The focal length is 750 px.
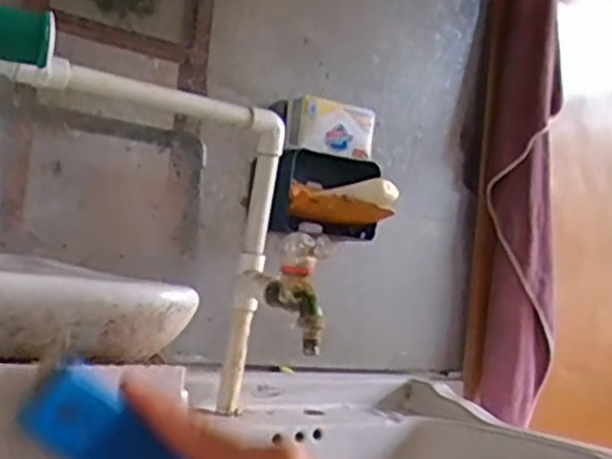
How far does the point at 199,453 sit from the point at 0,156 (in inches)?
17.73

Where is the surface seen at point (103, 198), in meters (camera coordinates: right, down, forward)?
(-0.201, -0.031, 0.739)

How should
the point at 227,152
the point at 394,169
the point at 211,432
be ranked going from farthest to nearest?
the point at 394,169, the point at 227,152, the point at 211,432

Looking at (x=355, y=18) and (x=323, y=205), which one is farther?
(x=355, y=18)

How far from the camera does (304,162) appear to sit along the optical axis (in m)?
0.850

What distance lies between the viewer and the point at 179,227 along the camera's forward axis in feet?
2.539

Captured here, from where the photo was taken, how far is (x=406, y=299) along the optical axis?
959 millimetres

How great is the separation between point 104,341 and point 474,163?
0.754 meters

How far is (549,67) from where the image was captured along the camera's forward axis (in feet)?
3.543

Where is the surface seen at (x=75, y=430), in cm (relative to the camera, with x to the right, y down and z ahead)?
(-10.0, 8.7, 32.4)

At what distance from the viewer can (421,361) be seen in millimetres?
984

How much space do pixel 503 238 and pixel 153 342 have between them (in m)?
0.723

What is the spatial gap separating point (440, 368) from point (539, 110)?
38.8cm

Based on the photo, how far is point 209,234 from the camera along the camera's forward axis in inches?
32.16

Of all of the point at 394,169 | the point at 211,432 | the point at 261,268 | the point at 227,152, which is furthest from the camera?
the point at 394,169

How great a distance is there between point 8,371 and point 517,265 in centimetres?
79.4

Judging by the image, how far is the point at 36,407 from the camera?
0.317m

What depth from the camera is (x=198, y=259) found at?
810 mm

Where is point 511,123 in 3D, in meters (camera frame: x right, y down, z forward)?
(0.288, -0.148, 1.055)

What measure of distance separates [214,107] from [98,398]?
16.06 inches

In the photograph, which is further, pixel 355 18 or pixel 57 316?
pixel 355 18

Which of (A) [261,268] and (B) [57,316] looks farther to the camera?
(A) [261,268]

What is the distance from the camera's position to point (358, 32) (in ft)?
3.263
